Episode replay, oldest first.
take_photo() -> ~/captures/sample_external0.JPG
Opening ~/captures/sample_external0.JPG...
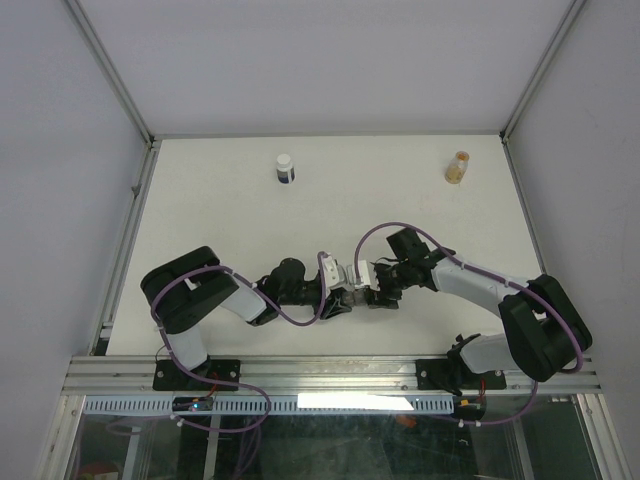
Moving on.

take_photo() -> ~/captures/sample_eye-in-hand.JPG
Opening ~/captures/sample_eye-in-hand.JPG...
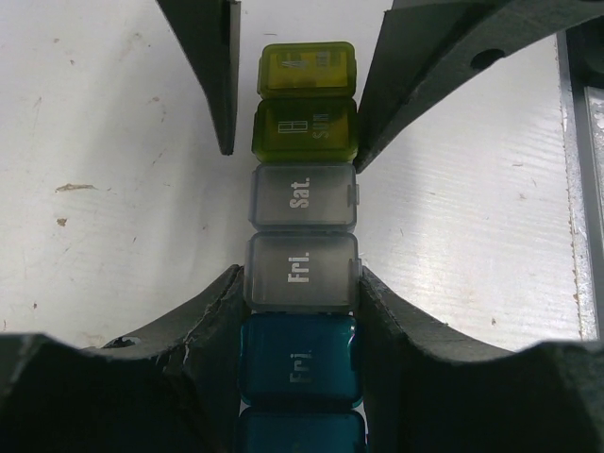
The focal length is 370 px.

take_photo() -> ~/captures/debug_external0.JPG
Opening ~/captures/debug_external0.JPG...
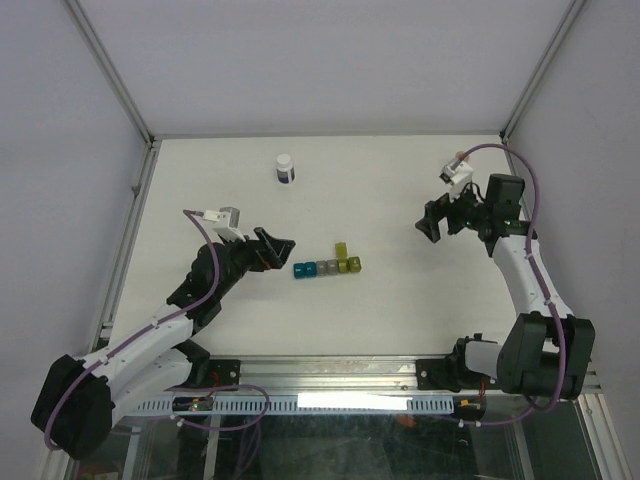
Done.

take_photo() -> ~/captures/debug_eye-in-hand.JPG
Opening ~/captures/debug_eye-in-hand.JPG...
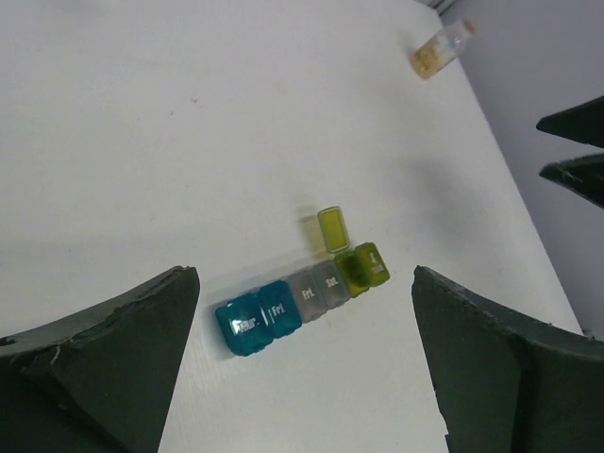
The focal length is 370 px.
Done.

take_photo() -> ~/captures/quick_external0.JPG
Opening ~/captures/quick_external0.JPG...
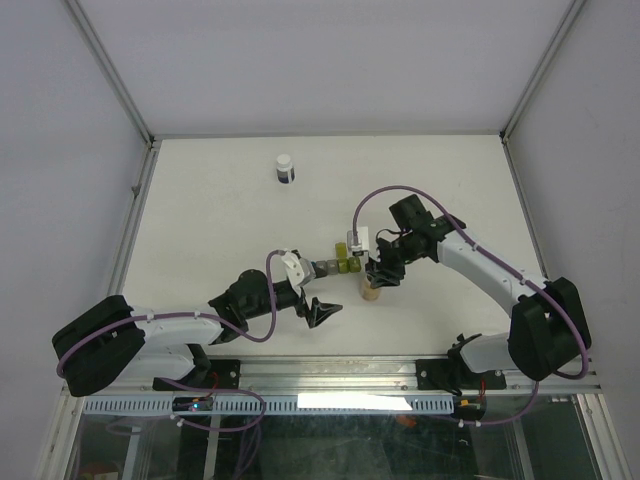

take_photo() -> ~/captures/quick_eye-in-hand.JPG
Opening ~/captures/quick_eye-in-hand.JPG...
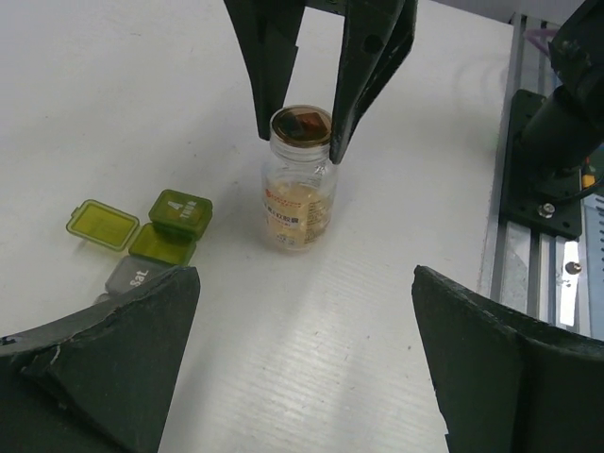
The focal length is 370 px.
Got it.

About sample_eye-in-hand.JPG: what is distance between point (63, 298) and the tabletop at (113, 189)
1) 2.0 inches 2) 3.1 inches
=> 1
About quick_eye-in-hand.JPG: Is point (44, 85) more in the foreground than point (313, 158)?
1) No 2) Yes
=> 1
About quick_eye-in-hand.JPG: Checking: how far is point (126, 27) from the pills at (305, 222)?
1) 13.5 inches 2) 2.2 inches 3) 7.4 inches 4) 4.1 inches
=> 1
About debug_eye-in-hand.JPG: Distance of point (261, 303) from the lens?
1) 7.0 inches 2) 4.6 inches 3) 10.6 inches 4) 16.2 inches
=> 3
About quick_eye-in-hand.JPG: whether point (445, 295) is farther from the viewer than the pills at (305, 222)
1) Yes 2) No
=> 2
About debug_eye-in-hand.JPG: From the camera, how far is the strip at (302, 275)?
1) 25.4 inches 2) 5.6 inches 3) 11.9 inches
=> 3
